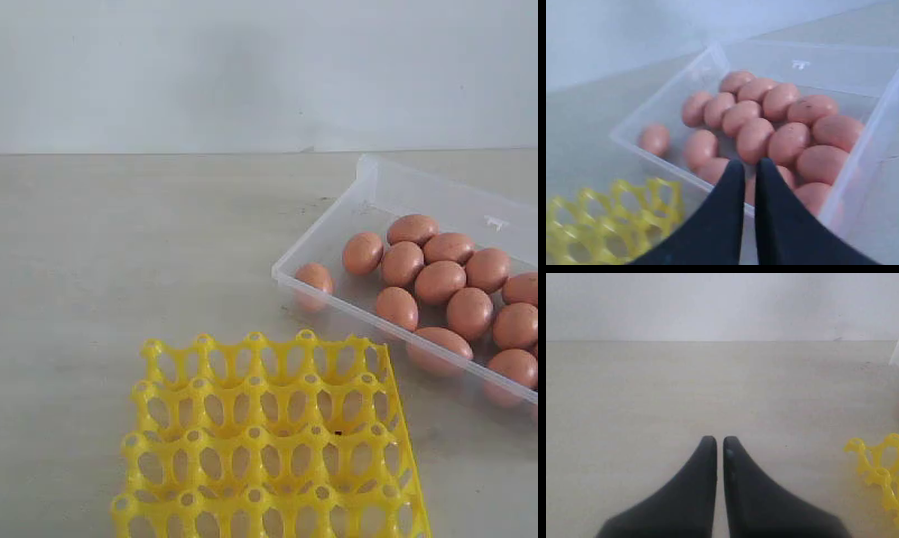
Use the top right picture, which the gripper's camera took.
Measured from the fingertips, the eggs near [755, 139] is 9.3 inches away.
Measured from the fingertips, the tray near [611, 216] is 11.6 inches away.
